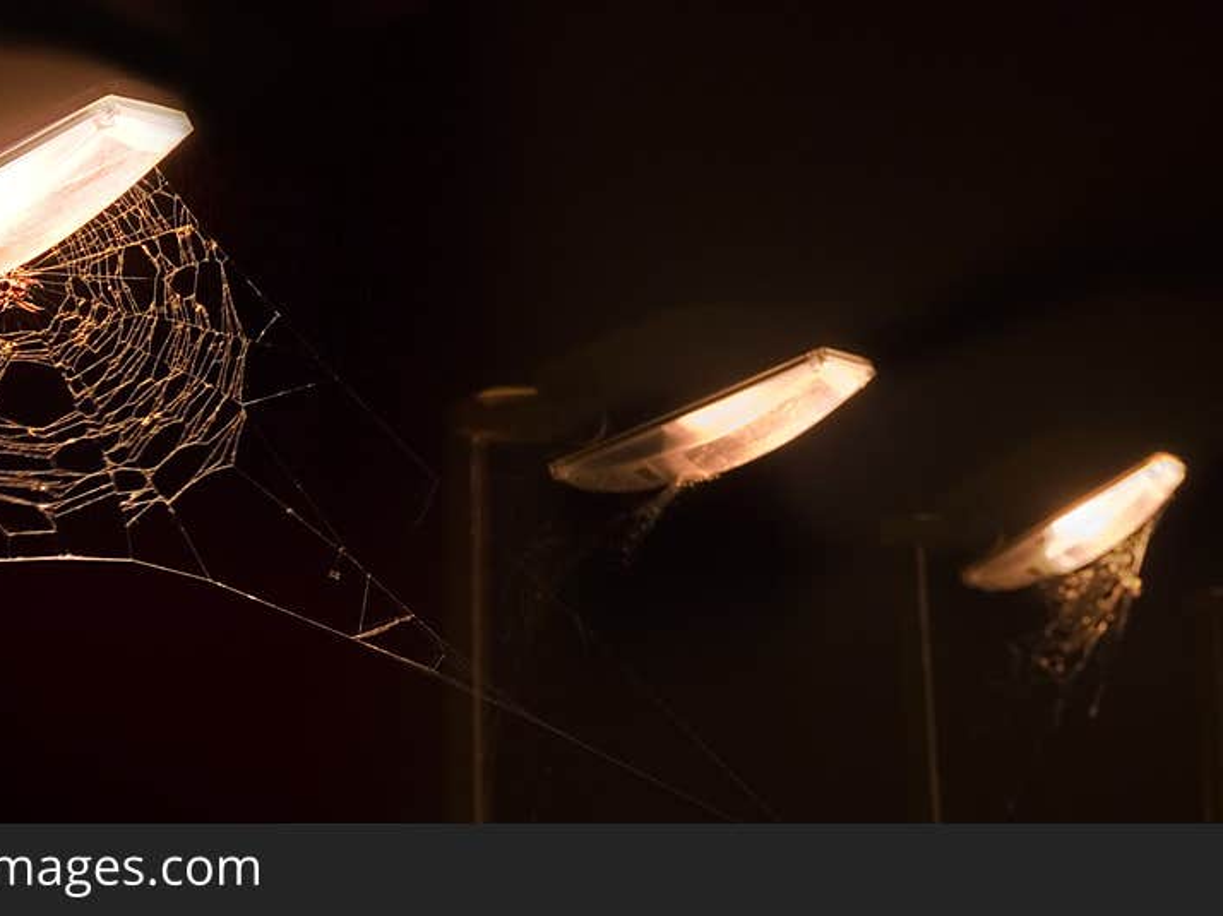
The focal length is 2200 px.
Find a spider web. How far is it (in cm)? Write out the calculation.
Position in the image: (1088, 615)
Edges: (1047, 680), (1157, 514)
Span in pixels = sqrt((1157 - 1047)^2 + (680 - 514)^2) = 199 px
True span: about 38.0 cm
Distance from the camera = focal length * true span / span in pixels = 2200 * 38.0 / 199 = 420.1 cm
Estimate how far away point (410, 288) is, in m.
3.176
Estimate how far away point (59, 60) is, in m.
2.681
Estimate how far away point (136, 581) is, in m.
2.892
